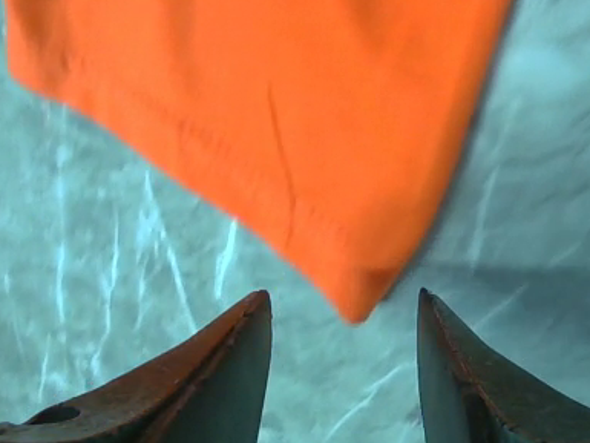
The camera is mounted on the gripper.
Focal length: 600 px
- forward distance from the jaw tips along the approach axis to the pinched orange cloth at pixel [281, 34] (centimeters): 6
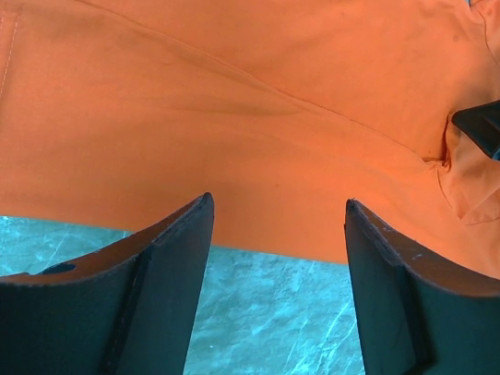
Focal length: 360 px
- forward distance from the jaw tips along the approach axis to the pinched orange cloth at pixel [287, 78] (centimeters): 16
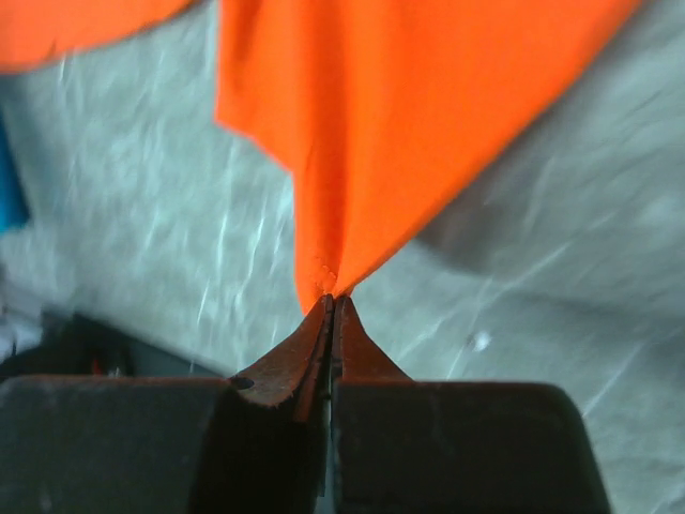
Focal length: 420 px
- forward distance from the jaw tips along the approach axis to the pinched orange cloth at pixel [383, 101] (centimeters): 7
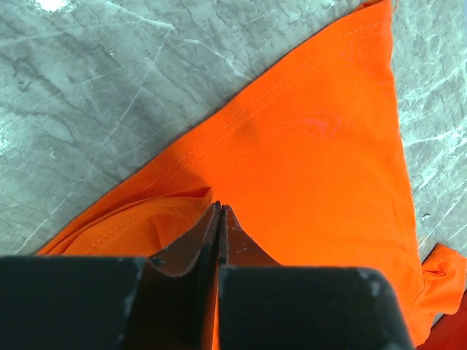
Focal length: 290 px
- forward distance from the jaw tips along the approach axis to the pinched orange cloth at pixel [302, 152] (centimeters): 7
